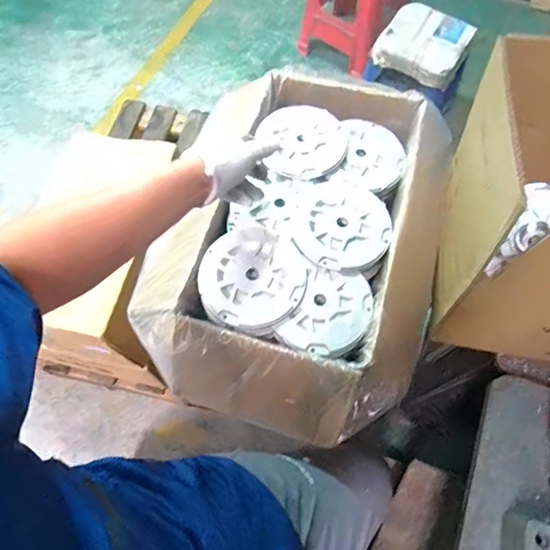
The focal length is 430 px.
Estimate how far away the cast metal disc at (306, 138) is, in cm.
64.8
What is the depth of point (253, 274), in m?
0.558
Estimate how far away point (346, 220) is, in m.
0.593
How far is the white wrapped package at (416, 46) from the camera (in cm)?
141.1
